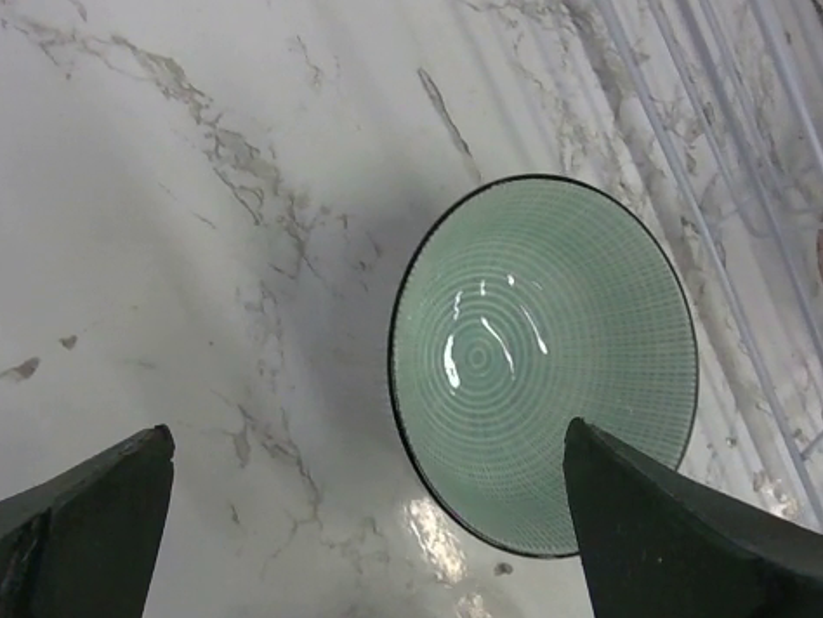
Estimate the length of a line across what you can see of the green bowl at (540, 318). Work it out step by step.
Actual size ~ 10.5 cm
Edge pixels: (415, 465), (662, 252)
Size in pixels = sqrt((662 - 415)**2 + (465 - 252)**2) = 326 px
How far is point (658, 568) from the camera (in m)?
0.100
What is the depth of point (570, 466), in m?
0.146
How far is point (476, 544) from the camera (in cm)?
25.1
